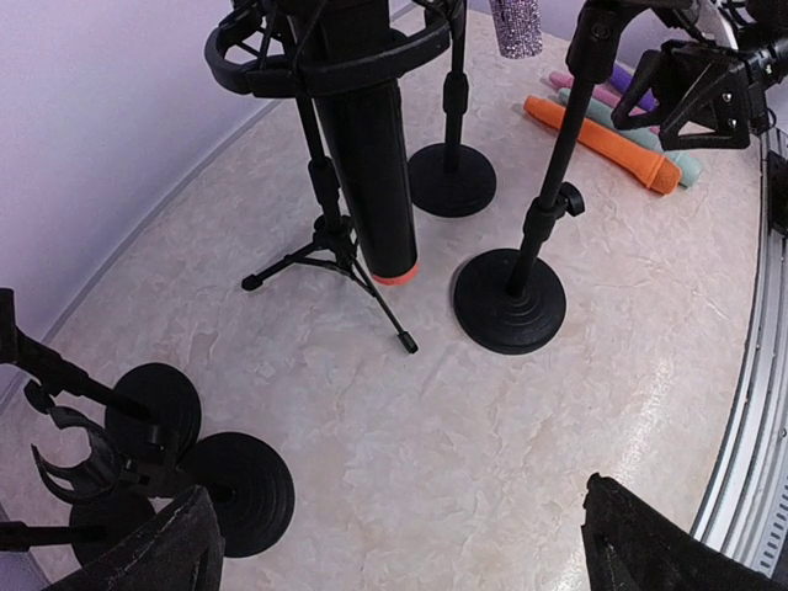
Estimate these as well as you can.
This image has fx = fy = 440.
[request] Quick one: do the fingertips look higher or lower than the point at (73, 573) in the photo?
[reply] Higher
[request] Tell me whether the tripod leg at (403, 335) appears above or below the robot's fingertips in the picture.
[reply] Above
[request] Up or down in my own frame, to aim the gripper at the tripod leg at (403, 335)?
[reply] Down
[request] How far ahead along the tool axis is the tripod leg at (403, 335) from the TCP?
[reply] Approx. 11.0 in
